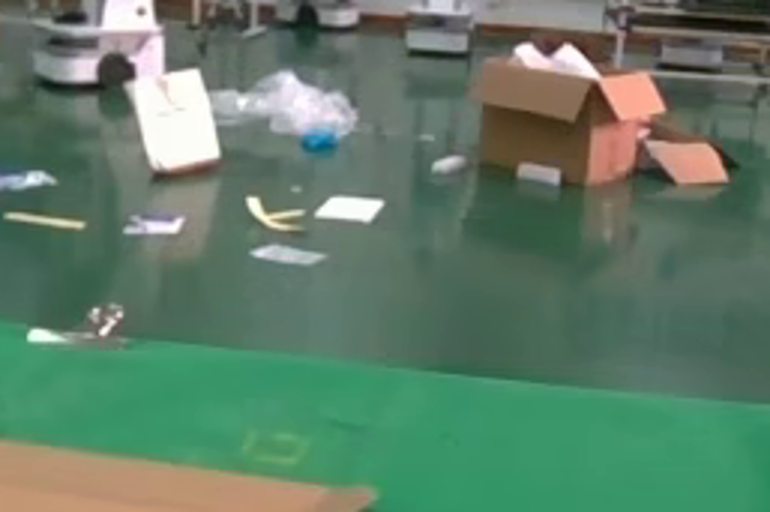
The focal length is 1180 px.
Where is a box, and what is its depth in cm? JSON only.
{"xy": [552, 121], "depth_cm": 446.2}
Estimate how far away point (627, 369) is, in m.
2.954
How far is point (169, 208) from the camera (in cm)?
391.8
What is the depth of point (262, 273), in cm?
341.5
